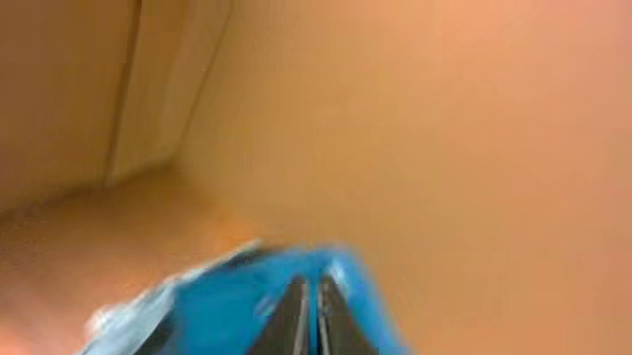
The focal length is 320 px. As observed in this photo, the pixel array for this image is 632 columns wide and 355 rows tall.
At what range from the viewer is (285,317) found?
0.222 feet
